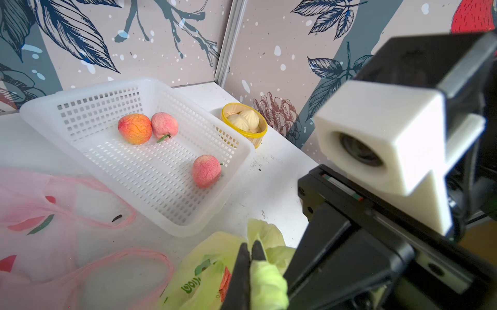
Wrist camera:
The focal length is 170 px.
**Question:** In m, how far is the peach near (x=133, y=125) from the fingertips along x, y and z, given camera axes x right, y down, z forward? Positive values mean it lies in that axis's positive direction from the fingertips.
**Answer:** (-0.252, -0.105, 0.291)

